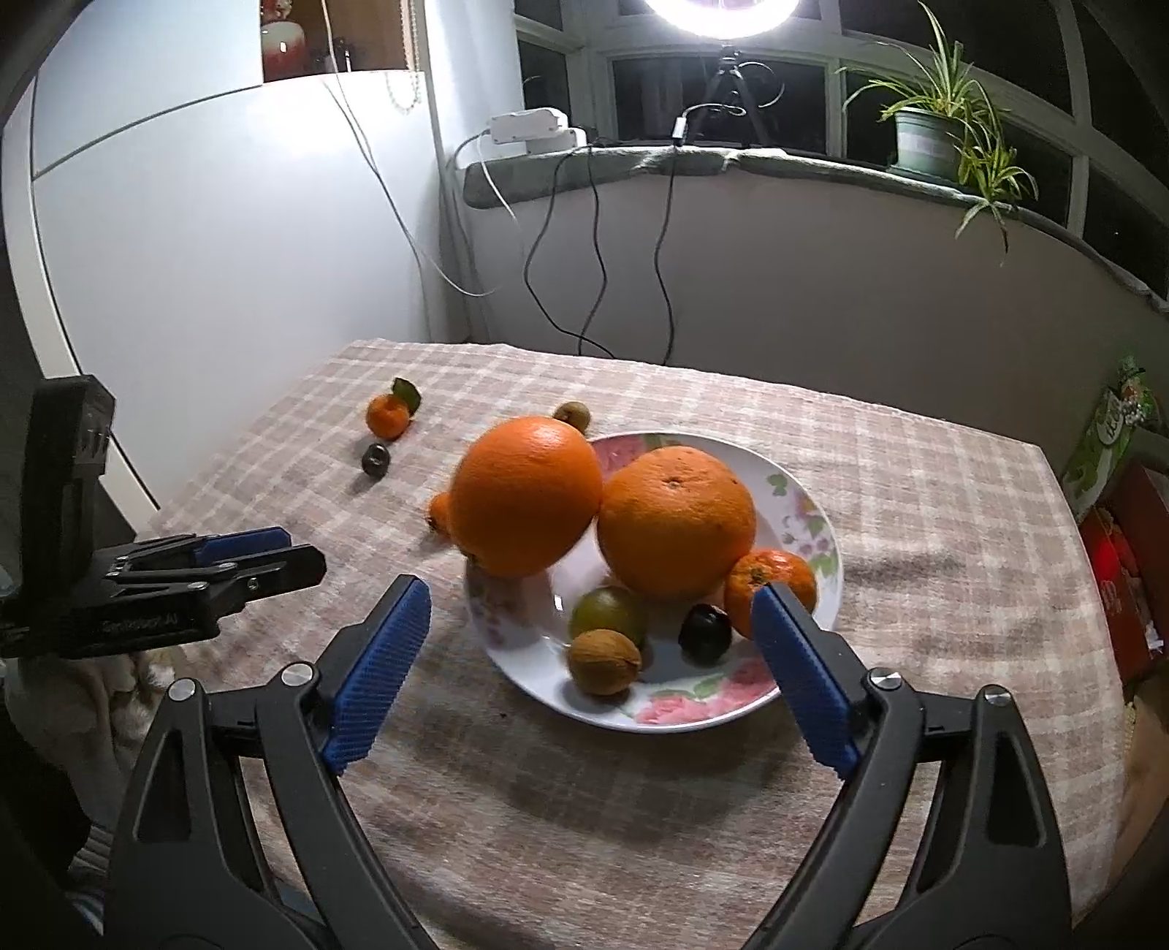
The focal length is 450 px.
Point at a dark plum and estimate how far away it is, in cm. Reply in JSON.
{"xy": [706, 633], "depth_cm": 17.4}
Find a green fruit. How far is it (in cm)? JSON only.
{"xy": [608, 614], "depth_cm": 17.8}
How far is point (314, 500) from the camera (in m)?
0.298
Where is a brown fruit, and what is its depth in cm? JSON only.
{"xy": [603, 662], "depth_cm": 15.1}
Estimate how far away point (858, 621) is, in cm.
18.9
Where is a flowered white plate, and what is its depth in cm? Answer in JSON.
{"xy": [728, 711], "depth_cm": 13.8}
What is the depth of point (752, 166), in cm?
46.4
